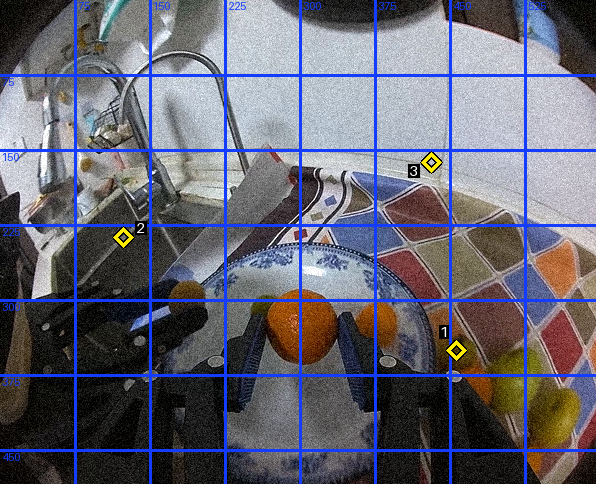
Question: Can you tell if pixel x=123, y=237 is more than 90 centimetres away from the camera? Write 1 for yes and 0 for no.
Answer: 0

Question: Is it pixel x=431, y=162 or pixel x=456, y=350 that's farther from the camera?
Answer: Pixel x=431, y=162.

